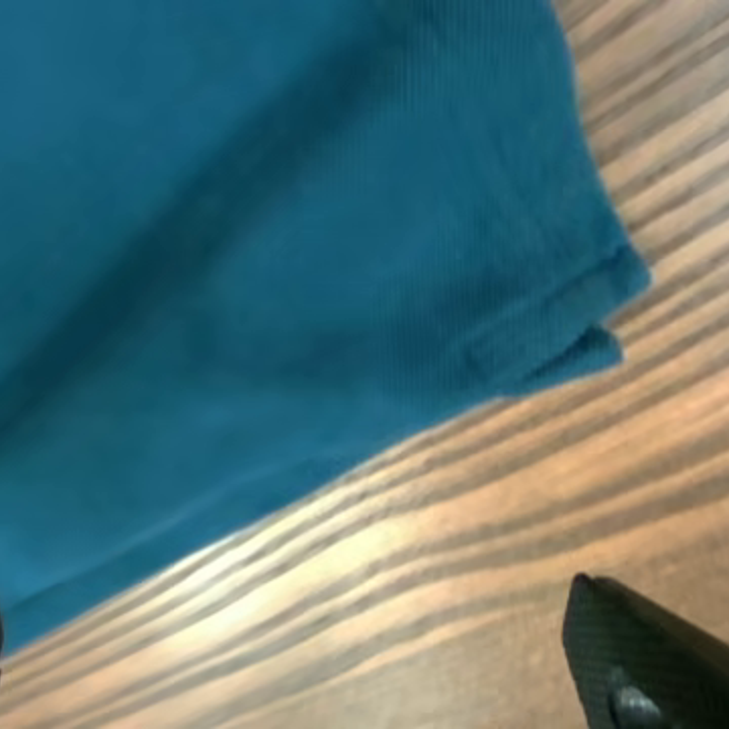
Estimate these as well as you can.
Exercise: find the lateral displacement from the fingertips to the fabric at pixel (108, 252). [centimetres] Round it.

Left by 4 cm.

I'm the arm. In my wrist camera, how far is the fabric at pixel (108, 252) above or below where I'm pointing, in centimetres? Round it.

Up by 3 cm.

